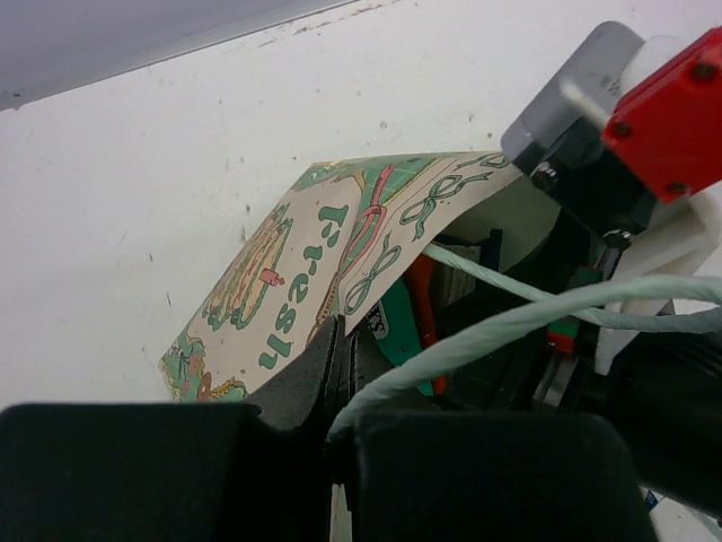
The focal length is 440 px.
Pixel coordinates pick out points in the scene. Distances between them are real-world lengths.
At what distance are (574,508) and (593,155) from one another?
76 millimetres

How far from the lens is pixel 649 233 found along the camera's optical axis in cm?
9.8

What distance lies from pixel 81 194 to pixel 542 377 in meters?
0.499

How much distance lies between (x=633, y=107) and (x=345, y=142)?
1.321 feet

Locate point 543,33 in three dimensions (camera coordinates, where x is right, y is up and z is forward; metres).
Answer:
(0.191, 0.263, 0.474)

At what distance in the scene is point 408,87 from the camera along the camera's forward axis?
467 mm

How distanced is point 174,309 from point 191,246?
0.065m

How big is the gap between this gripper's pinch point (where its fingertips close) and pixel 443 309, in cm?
10.4

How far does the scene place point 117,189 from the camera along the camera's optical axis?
18.02 inches

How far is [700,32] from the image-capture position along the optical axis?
46.3 centimetres

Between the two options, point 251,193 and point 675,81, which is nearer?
point 675,81

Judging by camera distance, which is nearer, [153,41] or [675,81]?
[675,81]

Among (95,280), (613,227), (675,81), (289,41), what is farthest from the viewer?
(289,41)

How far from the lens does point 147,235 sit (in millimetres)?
444

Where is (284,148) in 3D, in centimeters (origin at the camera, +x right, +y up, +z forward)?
(-8.7, 13.1, 45.8)

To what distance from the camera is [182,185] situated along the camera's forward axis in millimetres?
455

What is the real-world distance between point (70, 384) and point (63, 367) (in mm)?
18

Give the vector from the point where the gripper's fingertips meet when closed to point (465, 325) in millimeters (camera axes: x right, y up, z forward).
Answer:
(58, -2, 78)

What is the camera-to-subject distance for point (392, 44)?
48.0 cm

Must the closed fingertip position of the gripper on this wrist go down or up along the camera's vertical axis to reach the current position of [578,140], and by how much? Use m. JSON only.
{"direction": "up", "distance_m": 0.051}

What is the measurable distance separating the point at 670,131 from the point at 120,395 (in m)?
0.461

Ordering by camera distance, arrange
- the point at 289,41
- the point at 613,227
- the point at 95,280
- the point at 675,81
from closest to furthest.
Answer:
the point at 675,81
the point at 613,227
the point at 95,280
the point at 289,41

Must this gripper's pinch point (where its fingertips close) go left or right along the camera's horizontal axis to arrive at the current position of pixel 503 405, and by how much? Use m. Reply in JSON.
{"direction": "right", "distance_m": 0.045}

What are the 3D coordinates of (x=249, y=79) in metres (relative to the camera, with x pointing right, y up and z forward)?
(-0.130, 0.214, 0.480)

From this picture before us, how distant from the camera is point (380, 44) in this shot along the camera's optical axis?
1.579 feet

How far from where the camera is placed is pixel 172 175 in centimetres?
45.8
